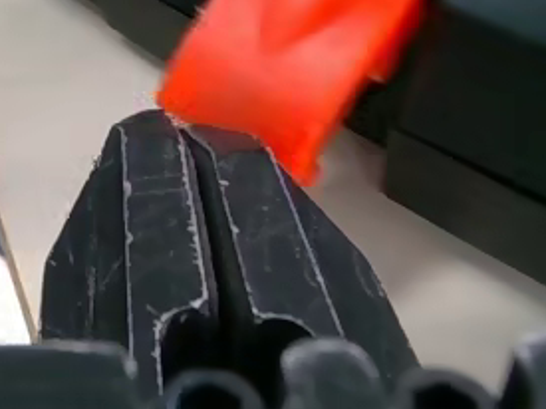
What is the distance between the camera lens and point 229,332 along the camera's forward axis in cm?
6.5

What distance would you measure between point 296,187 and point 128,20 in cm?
11.1

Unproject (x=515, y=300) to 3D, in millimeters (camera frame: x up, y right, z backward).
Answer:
(-16, 41, -148)

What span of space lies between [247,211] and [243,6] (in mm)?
63

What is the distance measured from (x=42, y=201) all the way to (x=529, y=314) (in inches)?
3.80

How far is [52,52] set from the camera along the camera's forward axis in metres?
0.191

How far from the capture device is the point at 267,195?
2.96 inches

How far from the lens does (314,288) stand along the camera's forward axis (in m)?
0.067

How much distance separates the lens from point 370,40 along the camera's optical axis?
0.122 meters

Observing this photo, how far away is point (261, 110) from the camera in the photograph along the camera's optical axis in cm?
12.3

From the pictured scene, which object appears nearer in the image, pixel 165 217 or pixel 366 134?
pixel 165 217

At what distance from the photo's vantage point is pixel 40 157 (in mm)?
171

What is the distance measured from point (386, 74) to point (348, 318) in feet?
0.241

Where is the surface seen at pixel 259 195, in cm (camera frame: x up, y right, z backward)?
(0.1, -0.1, -7.5)

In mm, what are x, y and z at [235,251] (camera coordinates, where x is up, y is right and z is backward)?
(-4, -3, -69)

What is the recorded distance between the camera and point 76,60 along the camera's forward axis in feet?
0.620

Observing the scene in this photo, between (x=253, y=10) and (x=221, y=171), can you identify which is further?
(x=253, y=10)

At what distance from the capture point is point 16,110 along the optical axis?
17.9cm

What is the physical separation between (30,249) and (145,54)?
6.0cm

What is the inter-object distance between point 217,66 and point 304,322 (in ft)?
0.230

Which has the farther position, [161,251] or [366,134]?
[366,134]
